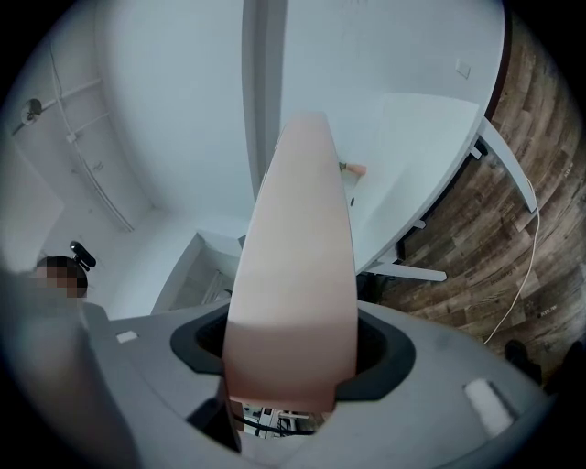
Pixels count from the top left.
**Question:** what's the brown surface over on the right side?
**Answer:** wood-look floor

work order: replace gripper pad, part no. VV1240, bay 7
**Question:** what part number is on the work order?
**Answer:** VV1240

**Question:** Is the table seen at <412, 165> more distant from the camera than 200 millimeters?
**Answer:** yes

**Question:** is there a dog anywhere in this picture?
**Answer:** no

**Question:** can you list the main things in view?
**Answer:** pale pink tapered piece, white table, white walls, floor, cable, part of a person's head

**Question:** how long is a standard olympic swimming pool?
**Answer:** an olympic pool is 50 meters long.

